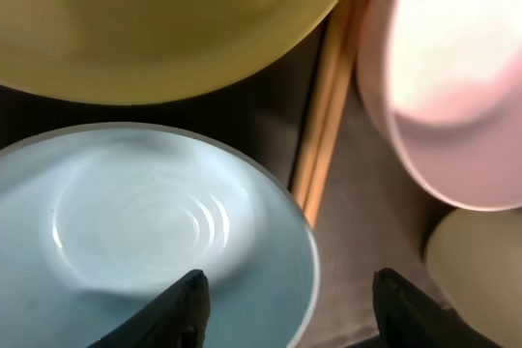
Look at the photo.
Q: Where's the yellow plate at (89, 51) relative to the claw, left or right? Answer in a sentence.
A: I'd say left.
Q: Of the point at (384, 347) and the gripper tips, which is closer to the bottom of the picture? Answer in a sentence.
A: The point at (384, 347) is nearer the bottom of the picture than the gripper tips.
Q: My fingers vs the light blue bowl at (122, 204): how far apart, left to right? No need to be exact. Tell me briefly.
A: For the light blue bowl at (122, 204): 3 inches left.
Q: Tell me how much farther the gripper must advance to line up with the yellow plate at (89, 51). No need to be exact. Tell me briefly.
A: 2 inches along the approach axis.
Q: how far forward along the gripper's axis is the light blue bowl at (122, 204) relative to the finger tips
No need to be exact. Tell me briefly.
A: Something like 2 inches.
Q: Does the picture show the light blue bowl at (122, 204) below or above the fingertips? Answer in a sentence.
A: In the picture, the light blue bowl at (122, 204) is above the fingertips.
